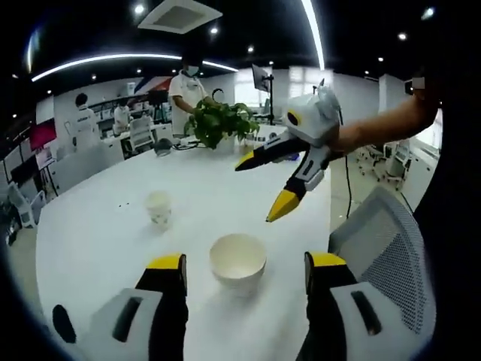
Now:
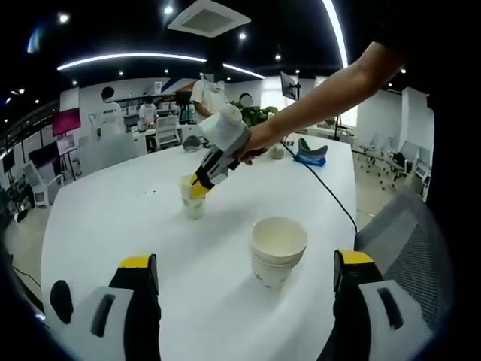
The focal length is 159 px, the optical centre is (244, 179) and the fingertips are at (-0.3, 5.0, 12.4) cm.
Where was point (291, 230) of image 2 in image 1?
[249, 247]
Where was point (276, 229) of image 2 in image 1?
[234, 248]
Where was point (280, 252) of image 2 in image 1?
[239, 270]
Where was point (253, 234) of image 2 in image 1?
[211, 253]
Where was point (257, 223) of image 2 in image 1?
[216, 242]
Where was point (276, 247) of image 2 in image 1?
[236, 264]
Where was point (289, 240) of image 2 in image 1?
[248, 258]
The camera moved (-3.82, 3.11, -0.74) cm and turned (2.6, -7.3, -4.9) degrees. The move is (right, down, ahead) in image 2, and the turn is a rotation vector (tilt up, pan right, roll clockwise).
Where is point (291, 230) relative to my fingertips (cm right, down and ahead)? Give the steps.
Match in image 1: (249, 247)
Lens distortion: too large to triangulate
Estimated depth ≈ 20.5 cm
Right of the camera ≈ 6.5 cm
Down from the camera ≈ 7.0 cm
From the fingertips = (right, down, depth) - fingertips = (6.5, 7.0, 20.5) - (-0.3, 5.0, 12.4) = (6.8, 2.0, 8.1) cm
Between the fingers? no
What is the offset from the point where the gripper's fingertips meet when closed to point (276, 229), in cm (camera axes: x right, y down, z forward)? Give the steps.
Match in image 1: (234, 248)
Lens distortion: too large to triangulate
Estimated depth ≈ 21.3 cm
Right of the camera ≈ 4.6 cm
Down from the camera ≈ 7.0 cm
From the fingertips = (right, down, depth) - fingertips = (4.6, 7.0, 21.3) - (-0.3, 5.0, 12.4) = (4.9, 2.0, 8.9) cm
Between the fingers? no
